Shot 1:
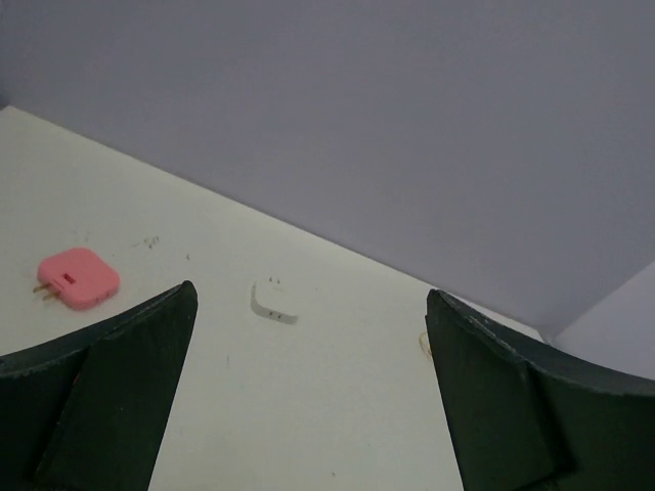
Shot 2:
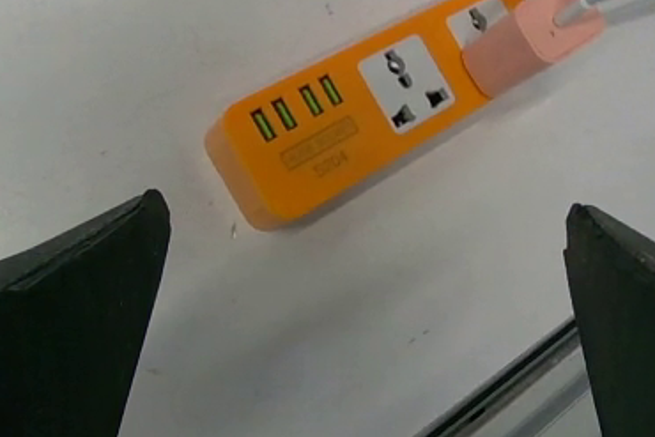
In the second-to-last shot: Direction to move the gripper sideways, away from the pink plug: right.
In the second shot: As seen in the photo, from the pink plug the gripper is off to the left.
